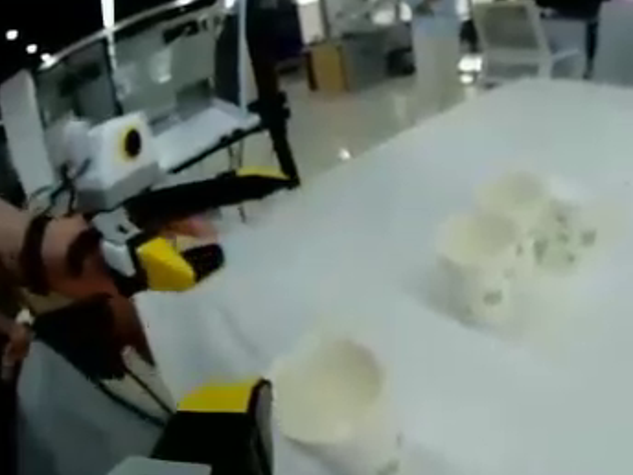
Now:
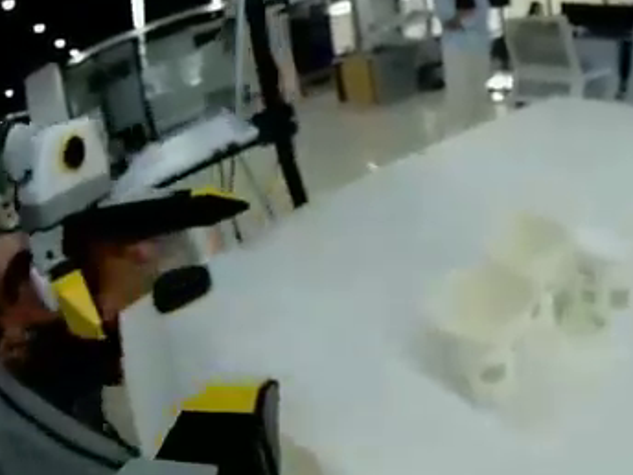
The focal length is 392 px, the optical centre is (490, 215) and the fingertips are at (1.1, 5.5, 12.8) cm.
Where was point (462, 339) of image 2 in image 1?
[465, 268]
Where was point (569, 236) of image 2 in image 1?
[546, 191]
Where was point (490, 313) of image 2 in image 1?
[487, 247]
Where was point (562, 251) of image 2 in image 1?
[540, 205]
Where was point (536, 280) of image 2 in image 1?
[519, 226]
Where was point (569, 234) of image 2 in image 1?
[545, 190]
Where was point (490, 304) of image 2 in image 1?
[486, 241]
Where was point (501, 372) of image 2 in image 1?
[498, 297]
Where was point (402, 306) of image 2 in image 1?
[404, 259]
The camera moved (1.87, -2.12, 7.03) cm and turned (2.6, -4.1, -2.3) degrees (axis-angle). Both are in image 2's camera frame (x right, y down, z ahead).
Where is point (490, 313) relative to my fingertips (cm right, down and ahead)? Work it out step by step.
Same point in image 1: (487, 247)
Lens distortion: small
Without the rotation = (487, 247) rotated by (-2.6, 4.1, 2.3) degrees = (513, 265)
Shift in y = 265 - 313 = -48 px
Pixels from centre = 265 - 215 = 50 px
Depth = (focal length · move down - pixels from centre · move ahead) / shift = (392 · (-2.12) - 50 · 7.03) / (-48) = (-831.04 - 351.5) / (-48) = -1182.54 / (-48) = 24.6 cm
Right of the camera ≈ 0.0 cm
Down from the camera ≈ 6.3 cm
Offset = (right, down, depth) - fingertips = (0.0, 6.3, 24.6) - (1.1, 5.5, 12.8) = (-1.1, 0.8, 11.8) cm
Would closing now pinch that exact spot? no
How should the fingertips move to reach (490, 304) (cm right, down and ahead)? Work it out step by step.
Same point in image 1: (486, 241)
Lens distortion: small
Without the rotation = (486, 241) rotated by (-2.6, 4.1, 2.3) degrees = (513, 259)
Shift in y = 259 - 304 = -45 px
Pixels from centre = 259 - 215 = 44 px
Depth = (focal length · move down - pixels from centre · move ahead) / shift = (392 · (-2.12) - 44 · 7.03) / (-45) = (-831.04 - 309.32) / (-45) = -1140.36 / (-45) = 25.3 cm
Right of the camera = (x - centre x) · depth / focal length = (490 - 490) · 25.3 / 392 = 0.0 cm
Down from the camera = (y - centre y) · depth / focal length = (304 - 215) · 25.3 / 392 = 5.7 cm
Offset = (right, down, depth) - fingertips = (0.0, 5.7, 25.3) - (1.1, 5.5, 12.8) = (-1.1, 0.2, 12.5) cm
Would closing now pinch that exact spot? no
